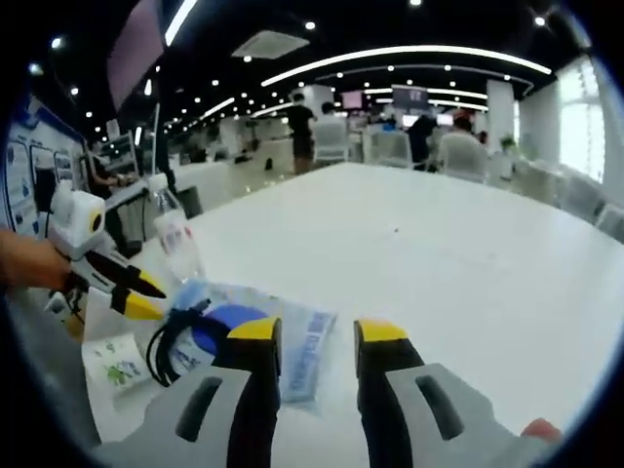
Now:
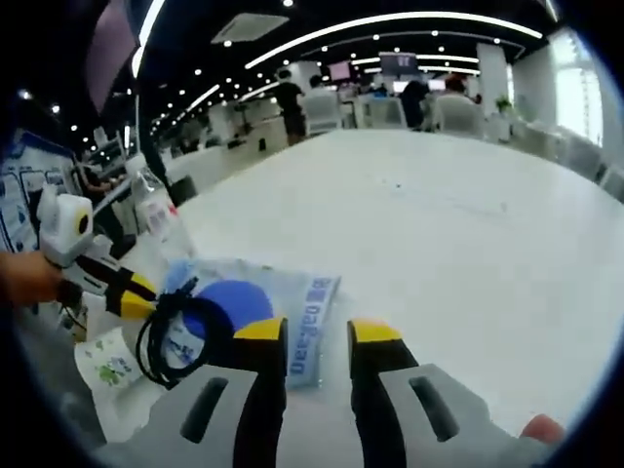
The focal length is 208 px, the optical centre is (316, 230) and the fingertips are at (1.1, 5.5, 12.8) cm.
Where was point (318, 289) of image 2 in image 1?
[318, 321]
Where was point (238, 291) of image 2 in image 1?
[245, 314]
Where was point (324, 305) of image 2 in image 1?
[322, 336]
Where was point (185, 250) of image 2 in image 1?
[195, 268]
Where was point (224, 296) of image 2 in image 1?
[232, 318]
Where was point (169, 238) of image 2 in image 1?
[180, 255]
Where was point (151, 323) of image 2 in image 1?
[162, 333]
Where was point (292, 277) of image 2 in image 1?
[296, 308]
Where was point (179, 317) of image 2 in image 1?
[188, 331]
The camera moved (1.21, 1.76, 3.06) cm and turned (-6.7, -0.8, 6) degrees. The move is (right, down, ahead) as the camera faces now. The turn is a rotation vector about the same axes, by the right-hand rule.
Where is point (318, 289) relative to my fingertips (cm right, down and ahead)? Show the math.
In image 1: (318, 321)
Lens distortion: too large to triangulate
Estimated depth: about 17.5 cm
Right of the camera = (x - centre x) * depth / focal length = (318 - 316) * 17.5 / 208 = 0.2 cm
Down from the camera = (y - centre y) * depth / focal length = (289 - 230) * 17.5 / 208 = 5.0 cm
From the fingertips = (right, down, depth) - fingertips = (0.2, 5.0, 17.5) - (1.1, 5.5, 12.8) = (-0.9, -0.5, 4.7) cm
Would the fingertips close on that exact spot? no
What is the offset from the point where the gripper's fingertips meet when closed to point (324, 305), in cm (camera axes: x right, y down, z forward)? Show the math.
In image 1: (322, 336)
Lens distortion: too large to triangulate
Estimated depth: about 16.1 cm
Right of the camera: about 0.6 cm
Down from the camera: about 6.1 cm
From the fingertips = (right, down, depth) - fingertips = (0.6, 6.1, 16.1) - (1.1, 5.5, 12.8) = (-0.5, 0.6, 3.3) cm
Would the fingertips close on that exact spot? no
